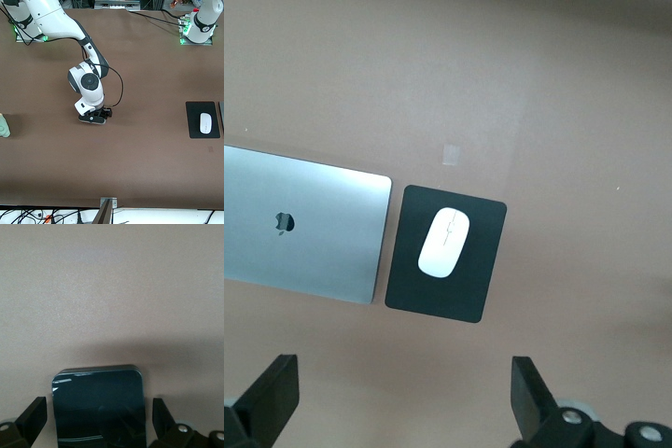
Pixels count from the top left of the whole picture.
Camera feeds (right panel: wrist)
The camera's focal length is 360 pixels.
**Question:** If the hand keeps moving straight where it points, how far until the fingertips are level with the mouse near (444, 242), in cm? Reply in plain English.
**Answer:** Only counting the approach direction, the mouse near (444, 242) is forward of the fingertip plane by 39.4cm.

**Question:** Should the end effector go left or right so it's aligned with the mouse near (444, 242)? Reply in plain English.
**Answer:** The side of the gripper that the mouse near (444, 242) is on is the right.

